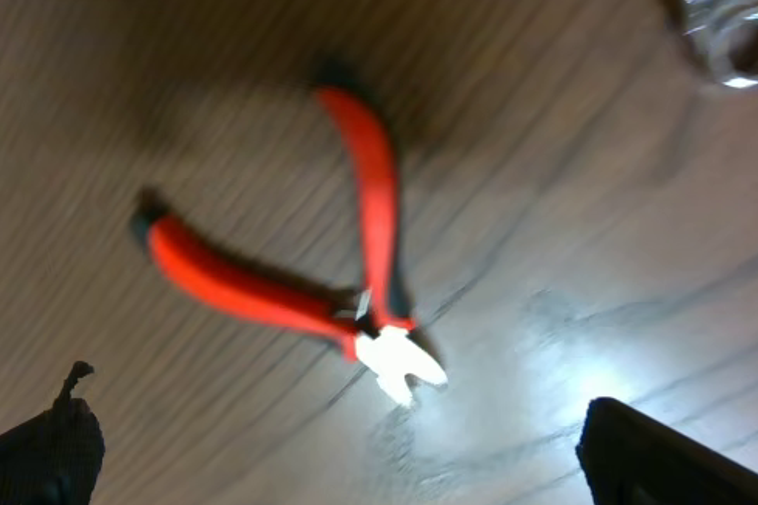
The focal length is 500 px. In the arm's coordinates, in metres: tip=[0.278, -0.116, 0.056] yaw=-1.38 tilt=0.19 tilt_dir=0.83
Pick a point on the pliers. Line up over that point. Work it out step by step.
Pliers: at (369, 333)
Spot straight below the gripper: (362, 309)
Gap right in the image ≈ 0.003 m
Gap up in the image ≈ -0.008 m
Image right, in the arm's axes = (cos(yaw), sin(yaw)) = (cos(-1.38), sin(-1.38)) = (0.190, -0.982)
Image up, in the arm's axes = (-sin(yaw), cos(yaw)) = (0.982, 0.190)
Move = gap right × image right + gap up × image up = 0.003 × (0.190, -0.982) + (-0.008) × (0.982, 0.190) = (-0.007, -0.004) m
Target = tip + move = (0.278, -0.116) + (-0.007, -0.004) = (0.271, -0.120) m
Length of the move = √((-0.007)² + (-0.004)²) = 0.008 m
Already lined up (within 0.02 m)? 0.008 < 0.02, so yes
